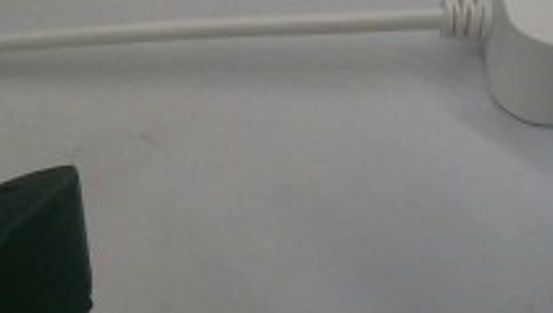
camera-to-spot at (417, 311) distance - 13.9 cm
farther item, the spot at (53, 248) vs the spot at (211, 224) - the spot at (211, 224)
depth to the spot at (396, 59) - 20.1 cm
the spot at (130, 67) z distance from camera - 21.6 cm
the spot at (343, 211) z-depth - 16.1 cm
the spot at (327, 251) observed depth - 15.3 cm
